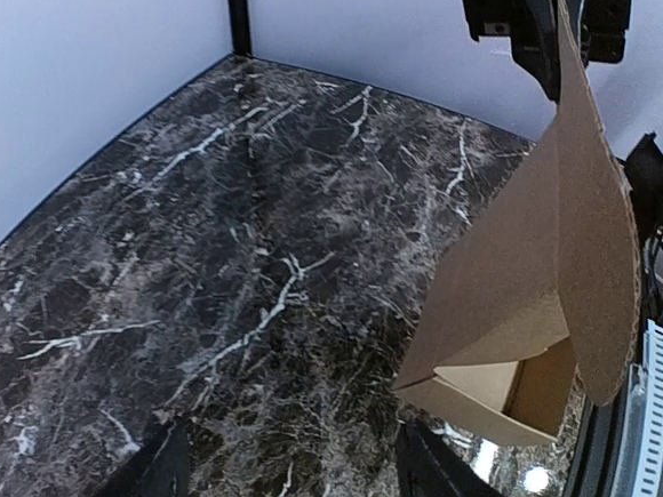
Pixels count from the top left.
### For someone behind the camera facing the same way, is the small bright glare near [537, 478] on their left-hand side?
no

### To centre the paper box near [534, 296], which direction would be counterproductive to pan, right or left?
left

### Would someone who claims the small bright glare near [537, 478] lies left of the image centre be mistaken?
yes

### Trimming one side off the image so that the part of the paper box near [534, 296] is cut out, which side goes, the right or left?
right

